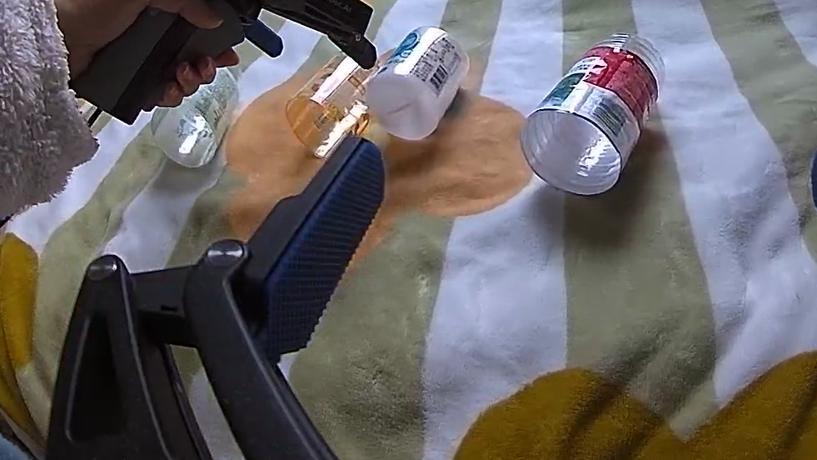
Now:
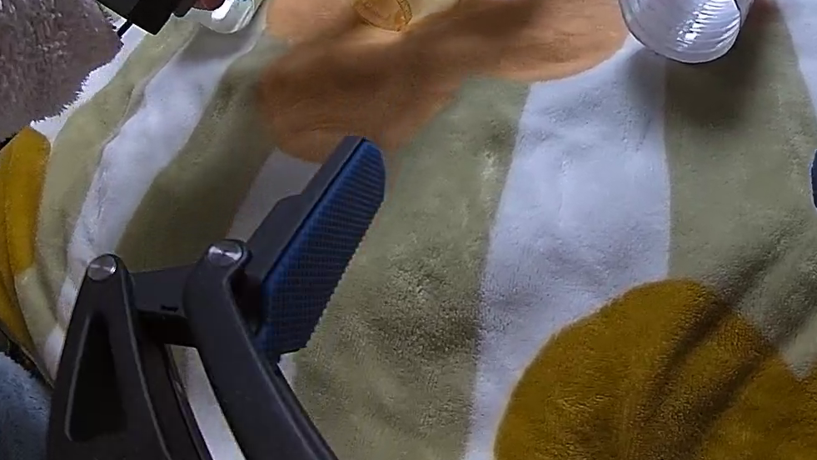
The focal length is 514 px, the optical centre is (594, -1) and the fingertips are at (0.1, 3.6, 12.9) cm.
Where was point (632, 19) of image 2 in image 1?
[535, 162]
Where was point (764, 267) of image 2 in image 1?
[646, 356]
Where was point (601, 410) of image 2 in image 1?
out of view
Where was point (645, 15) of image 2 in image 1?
[545, 158]
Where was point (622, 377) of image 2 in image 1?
[535, 441]
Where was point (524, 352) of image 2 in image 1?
[459, 427]
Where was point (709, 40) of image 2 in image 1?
[598, 176]
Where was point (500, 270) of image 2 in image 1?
[436, 366]
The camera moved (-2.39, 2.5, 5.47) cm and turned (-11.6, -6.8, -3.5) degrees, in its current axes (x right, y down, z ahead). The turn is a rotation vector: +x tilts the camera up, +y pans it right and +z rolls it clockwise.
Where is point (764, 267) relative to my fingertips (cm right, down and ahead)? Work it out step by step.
In image 1: (646, 356)
Lens distortion: too large to triangulate
Depth by eye ≈ 16.5 cm
Right of the camera ≈ 6.4 cm
Down from the camera ≈ 10.0 cm
From the fingertips = (right, down, depth) − fingertips = (6.4, 10.0, 16.5) − (0.1, 3.6, 12.9) = (6.3, 6.4, 3.6) cm
Between the fingers? no
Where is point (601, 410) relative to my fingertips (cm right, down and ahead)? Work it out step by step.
In image 1: out of view, so can't triangulate
Depth by eye ≈ 12.9 cm
Right of the camera ≈ 0.2 cm
Down from the camera ≈ 13.6 cm
From the fingertips = (right, down, depth) − fingertips = (0.2, 13.6, 12.9) − (0.1, 3.6, 12.9) = (0.1, 10.0, 0.0) cm
Between the fingers? no
